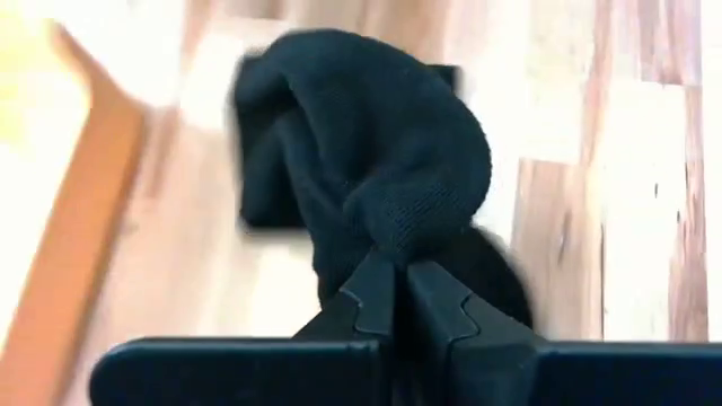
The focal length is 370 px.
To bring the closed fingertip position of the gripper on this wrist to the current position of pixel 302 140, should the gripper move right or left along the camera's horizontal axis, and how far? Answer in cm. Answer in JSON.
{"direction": "left", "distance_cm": 3.2}

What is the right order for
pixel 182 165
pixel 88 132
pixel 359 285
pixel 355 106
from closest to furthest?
1. pixel 359 285
2. pixel 355 106
3. pixel 88 132
4. pixel 182 165

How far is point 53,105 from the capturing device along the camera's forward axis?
7.84 inches

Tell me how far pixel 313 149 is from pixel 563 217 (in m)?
0.12

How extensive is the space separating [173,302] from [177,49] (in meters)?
0.14

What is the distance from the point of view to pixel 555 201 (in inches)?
6.83

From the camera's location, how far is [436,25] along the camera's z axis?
0.645 feet

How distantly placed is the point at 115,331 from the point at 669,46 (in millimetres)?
311

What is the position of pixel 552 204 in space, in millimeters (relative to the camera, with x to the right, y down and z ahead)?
(90, -1, 173)

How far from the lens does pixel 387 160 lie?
4.56 inches

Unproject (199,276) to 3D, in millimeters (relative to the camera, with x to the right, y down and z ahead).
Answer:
(-80, 34, 177)

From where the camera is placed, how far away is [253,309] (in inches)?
6.79

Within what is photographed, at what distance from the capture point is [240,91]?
0.510ft

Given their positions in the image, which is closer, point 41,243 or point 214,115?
point 41,243

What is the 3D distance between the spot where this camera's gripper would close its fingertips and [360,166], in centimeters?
3.6

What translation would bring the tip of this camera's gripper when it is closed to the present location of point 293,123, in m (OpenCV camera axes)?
(-0.036, -0.050, 0.027)

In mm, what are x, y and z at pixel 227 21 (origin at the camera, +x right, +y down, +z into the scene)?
(-77, -105, 206)

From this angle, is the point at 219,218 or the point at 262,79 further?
the point at 219,218

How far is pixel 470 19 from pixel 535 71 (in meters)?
0.04

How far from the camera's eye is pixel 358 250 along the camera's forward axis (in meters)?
0.12

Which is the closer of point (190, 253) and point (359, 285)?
point (359, 285)

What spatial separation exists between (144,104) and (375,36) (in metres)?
0.13

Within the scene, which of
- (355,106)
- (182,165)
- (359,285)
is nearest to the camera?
(359,285)

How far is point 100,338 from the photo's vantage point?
0.17 meters

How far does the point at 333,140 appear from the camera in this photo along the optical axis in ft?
0.41

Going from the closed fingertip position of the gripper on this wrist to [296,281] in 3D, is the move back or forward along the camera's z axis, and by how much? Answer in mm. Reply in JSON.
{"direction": "forward", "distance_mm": 64}

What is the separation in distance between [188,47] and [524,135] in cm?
18.8
